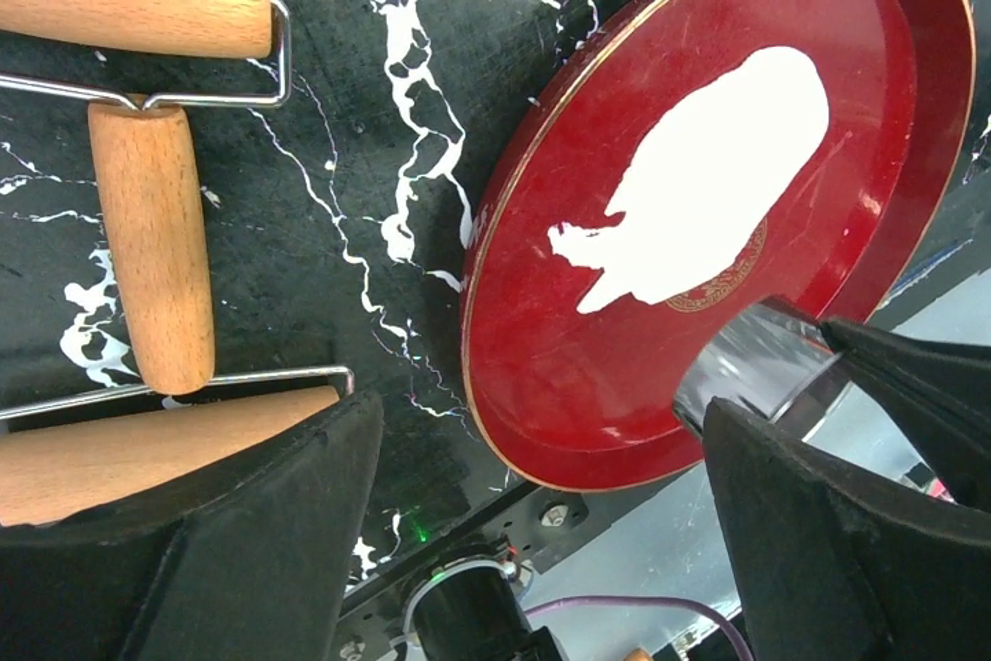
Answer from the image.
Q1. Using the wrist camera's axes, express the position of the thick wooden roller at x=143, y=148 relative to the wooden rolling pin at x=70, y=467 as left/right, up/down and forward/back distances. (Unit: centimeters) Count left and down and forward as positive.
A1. [-5.1, -8.9, -4.0]

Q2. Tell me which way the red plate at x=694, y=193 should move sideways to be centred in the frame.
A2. left

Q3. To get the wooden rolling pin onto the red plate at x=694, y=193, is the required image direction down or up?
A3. up

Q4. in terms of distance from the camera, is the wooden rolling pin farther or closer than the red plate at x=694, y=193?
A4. closer

